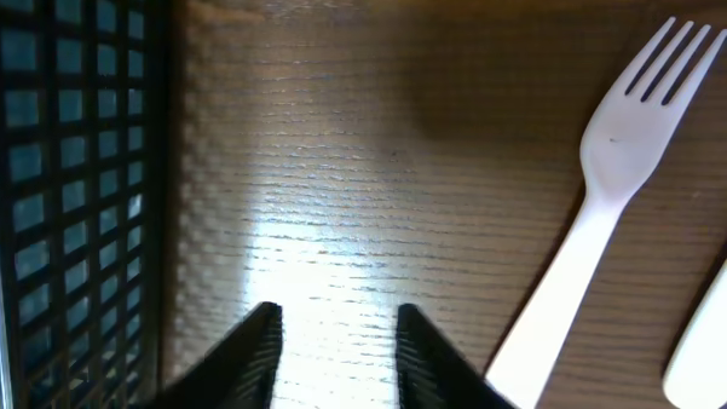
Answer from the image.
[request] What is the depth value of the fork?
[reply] 13.4 centimeters.
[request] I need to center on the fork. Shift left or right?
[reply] Right.
